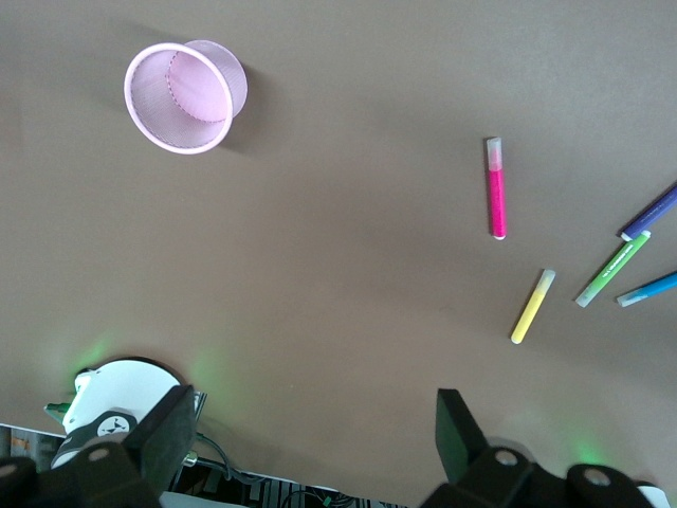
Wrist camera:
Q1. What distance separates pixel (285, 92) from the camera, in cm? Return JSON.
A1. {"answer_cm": 43.5}

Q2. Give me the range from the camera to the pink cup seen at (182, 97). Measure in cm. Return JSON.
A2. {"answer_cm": 43.0}

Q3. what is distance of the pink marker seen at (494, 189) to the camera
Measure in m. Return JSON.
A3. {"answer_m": 0.492}

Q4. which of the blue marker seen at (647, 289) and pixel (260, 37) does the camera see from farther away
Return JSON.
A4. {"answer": "blue marker seen at (647, 289)"}

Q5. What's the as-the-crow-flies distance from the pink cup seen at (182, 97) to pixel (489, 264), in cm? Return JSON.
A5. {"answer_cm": 42.9}

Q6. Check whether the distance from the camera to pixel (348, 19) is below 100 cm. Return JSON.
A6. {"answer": true}

